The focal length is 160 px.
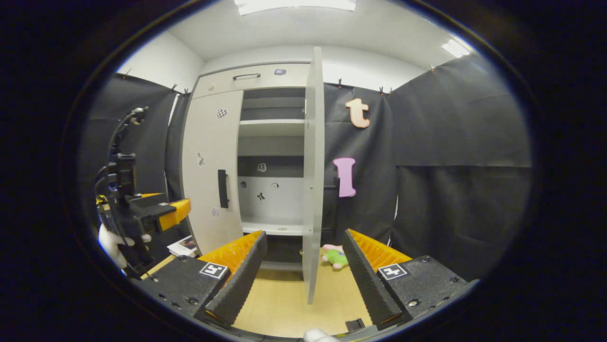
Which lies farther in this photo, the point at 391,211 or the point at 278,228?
the point at 391,211

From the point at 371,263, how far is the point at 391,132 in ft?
4.157

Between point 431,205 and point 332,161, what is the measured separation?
0.786 m

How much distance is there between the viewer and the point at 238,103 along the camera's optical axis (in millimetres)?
459

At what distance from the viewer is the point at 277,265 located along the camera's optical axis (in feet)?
1.860

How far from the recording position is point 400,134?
3.226 feet

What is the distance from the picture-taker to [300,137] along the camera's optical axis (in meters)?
0.788

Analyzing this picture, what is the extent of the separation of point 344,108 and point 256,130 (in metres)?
0.765

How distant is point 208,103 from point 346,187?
0.995m

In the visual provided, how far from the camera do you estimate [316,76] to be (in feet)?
0.742

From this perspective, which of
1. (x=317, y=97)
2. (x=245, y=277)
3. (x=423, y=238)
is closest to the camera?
(x=245, y=277)

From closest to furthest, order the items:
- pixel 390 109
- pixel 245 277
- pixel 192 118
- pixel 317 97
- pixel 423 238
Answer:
1. pixel 245 277
2. pixel 317 97
3. pixel 192 118
4. pixel 423 238
5. pixel 390 109

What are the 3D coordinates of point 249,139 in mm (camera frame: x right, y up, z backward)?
(-299, 215, -771)

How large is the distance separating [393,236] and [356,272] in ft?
4.255

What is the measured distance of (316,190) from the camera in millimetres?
250

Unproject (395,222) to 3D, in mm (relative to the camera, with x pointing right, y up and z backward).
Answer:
(761, -453, -1050)

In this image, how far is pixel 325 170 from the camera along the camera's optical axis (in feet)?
3.436

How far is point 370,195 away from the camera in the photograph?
3.533 ft

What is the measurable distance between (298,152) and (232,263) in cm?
75.0

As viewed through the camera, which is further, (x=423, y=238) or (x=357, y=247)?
(x=423, y=238)

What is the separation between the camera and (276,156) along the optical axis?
2.631 ft

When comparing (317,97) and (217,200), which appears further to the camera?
(217,200)

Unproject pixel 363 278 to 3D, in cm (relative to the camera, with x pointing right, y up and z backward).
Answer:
(4.1, -8.2, -7.7)
